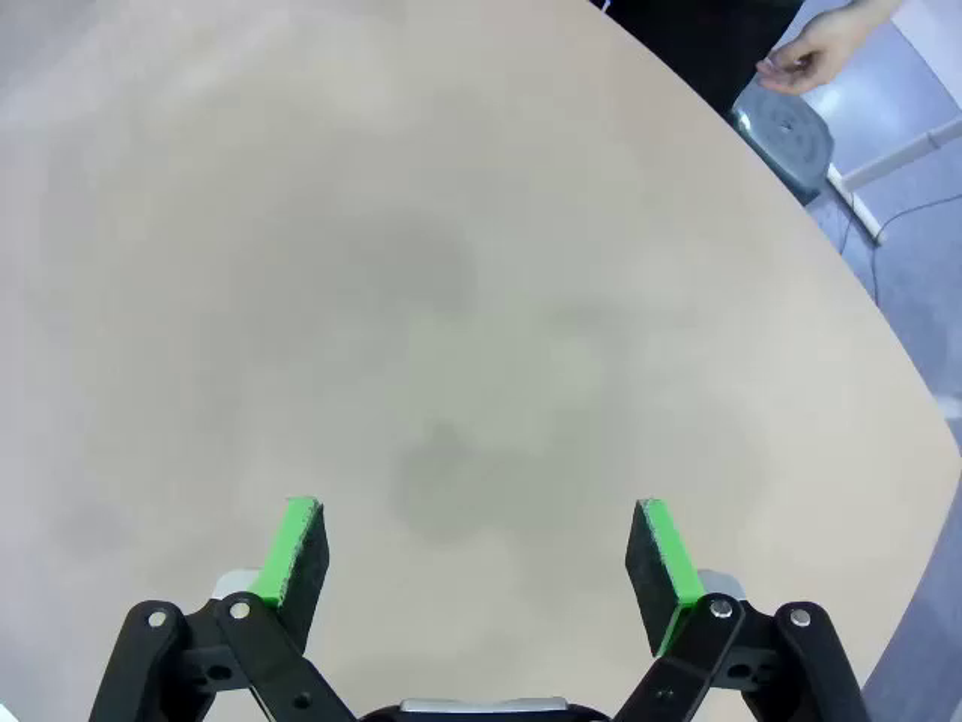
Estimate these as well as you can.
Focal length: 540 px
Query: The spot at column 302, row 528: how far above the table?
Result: 0.14 meters
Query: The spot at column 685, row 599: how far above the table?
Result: 0.17 meters
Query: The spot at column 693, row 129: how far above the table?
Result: 0.00 meters
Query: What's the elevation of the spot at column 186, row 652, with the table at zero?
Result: 0.17 meters
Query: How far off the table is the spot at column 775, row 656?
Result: 0.19 meters
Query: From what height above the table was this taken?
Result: 0.26 meters
